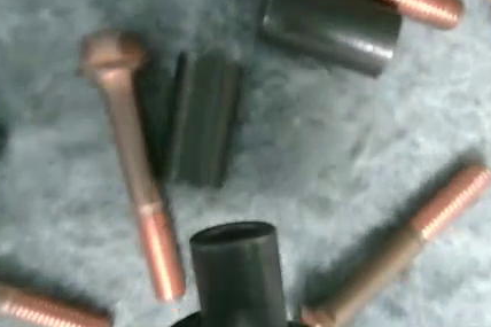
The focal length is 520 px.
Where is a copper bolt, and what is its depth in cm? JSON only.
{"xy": [114, 54], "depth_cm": 13.0}
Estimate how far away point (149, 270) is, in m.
0.151
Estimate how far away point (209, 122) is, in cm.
13.5
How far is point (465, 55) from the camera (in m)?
0.150
